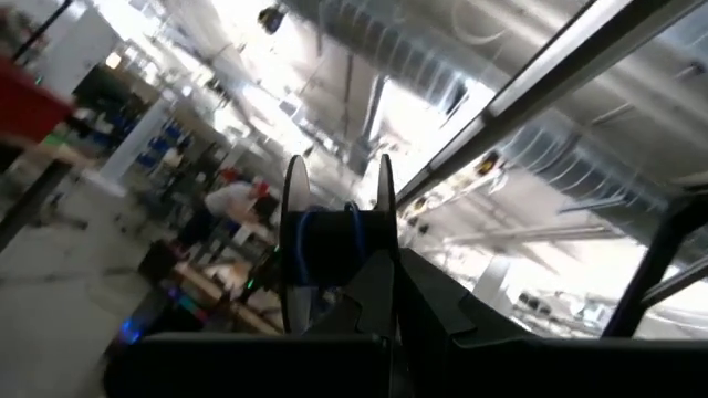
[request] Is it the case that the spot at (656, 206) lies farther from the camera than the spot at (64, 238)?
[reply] no
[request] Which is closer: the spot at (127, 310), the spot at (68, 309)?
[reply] Looks like the spot at (68, 309).
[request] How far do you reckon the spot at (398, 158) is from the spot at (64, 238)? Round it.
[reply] Just about 357 centimetres.
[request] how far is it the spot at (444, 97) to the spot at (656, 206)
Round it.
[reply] Around 162 centimetres.
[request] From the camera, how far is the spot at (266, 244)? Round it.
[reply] Maybe 434 centimetres.
